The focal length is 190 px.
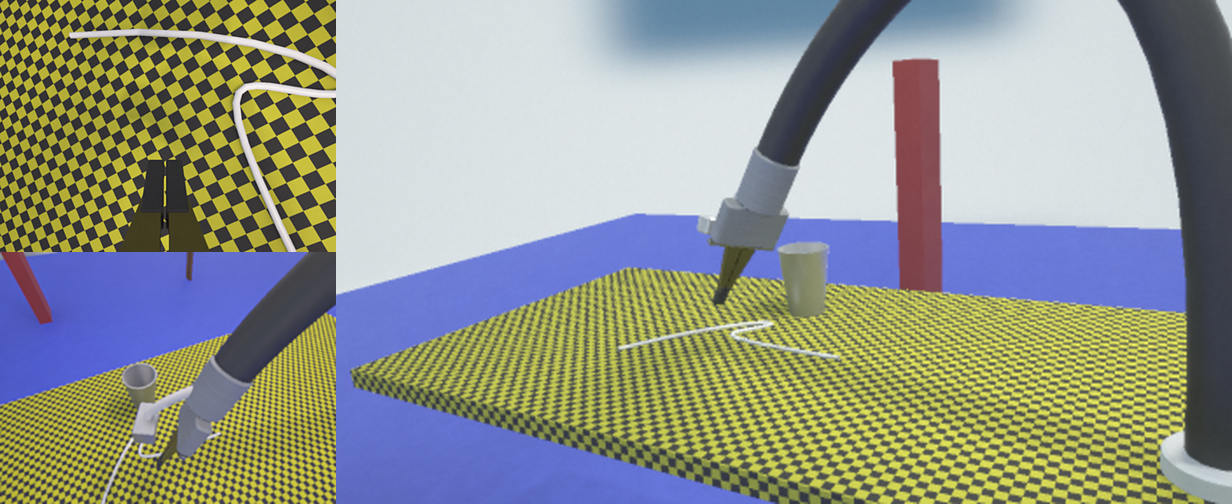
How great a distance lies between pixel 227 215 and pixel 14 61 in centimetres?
25.7

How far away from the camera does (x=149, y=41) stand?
17.0 centimetres

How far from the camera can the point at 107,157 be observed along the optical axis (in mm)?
176

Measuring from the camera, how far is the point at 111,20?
18.1 cm

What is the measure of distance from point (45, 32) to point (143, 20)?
0.352ft

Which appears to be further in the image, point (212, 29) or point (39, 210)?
point (39, 210)

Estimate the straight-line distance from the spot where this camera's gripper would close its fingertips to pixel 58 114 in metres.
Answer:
0.15

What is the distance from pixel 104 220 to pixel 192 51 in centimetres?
16.7

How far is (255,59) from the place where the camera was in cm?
14.8

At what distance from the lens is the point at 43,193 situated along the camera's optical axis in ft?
0.63

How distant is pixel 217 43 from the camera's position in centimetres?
15.6

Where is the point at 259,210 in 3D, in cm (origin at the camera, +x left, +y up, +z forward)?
(-6.7, -6.2, 14.4)

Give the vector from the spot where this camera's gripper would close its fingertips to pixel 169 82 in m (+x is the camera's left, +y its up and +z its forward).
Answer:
(-0.002, 0.056, 0.075)

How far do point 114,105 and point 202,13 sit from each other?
108 mm

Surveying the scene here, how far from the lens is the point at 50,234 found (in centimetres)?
18.9

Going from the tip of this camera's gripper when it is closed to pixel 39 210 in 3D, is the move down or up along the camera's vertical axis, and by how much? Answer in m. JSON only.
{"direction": "down", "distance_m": 0.065}

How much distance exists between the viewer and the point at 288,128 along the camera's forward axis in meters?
0.14

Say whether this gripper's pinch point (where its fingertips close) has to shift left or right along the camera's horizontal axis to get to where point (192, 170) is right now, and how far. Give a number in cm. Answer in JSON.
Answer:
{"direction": "right", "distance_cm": 2.2}

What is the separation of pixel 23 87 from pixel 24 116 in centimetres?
3.1

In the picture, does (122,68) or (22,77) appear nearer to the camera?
(122,68)

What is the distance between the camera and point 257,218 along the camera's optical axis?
144 mm

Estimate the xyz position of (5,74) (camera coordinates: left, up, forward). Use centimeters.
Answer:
(17.5, 5.6, 21.0)

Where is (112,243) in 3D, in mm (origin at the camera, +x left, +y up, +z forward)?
(49, -104, 172)

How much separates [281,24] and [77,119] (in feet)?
0.62
